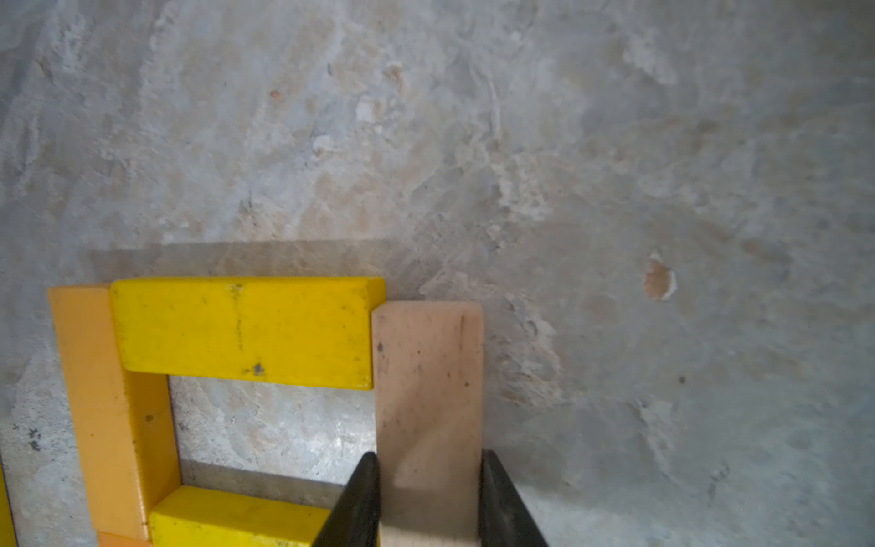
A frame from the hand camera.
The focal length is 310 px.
Question: I want to know the distance between the gripper fingertips and the tan block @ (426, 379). I need it in centimetres. No need to be exact.
Answer: 3cm

